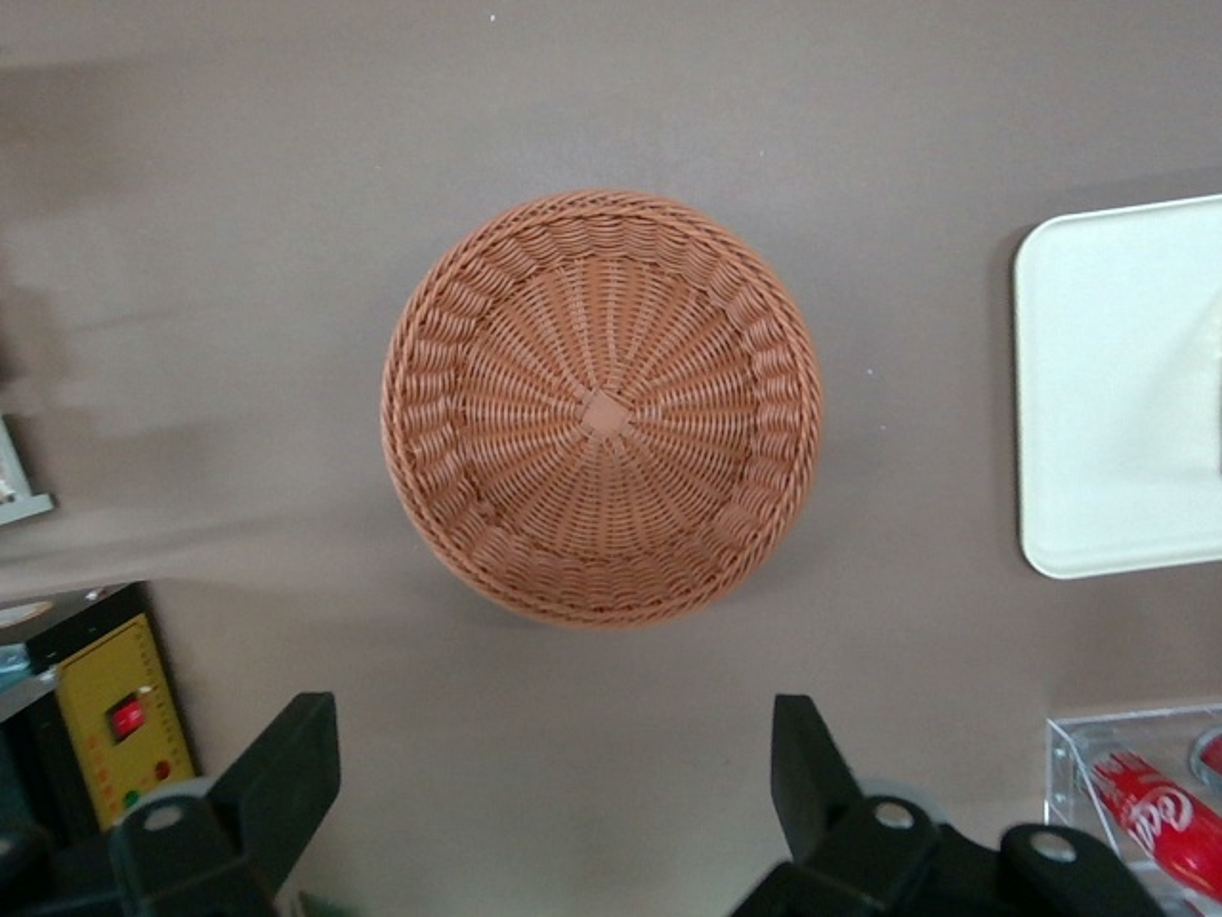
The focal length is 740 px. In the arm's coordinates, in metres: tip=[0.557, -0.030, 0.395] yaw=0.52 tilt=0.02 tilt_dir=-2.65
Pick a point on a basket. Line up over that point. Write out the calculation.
Basket: pixel (604, 400)
Where the gripper would land: (607, 454)
Offset right in the picture ≈ -0.002 m
Offset up in the picture ≈ 0.039 m
Picture right, in the arm's axes = (cos(yaw), sin(yaw)) = (cos(0.52), sin(0.52)) = (0.868, 0.497)
Picture up, in the arm's axes = (-sin(yaw), cos(yaw)) = (-0.497, 0.868)
Move = offset right × picture right + offset up × picture up = -0.002 × (0.868, 0.497) + 0.039 × (-0.497, 0.868) = (-0.021, 0.033) m
Target = tip + move = (0.557, -0.030) + (-0.021, 0.033) = (0.536, 0.003) m
Distance to move = √((-0.021)² + 0.033²) = 0.039 m
Lined up before the move (within 0.02 m)? 0.039 ≥ 0.02, so no
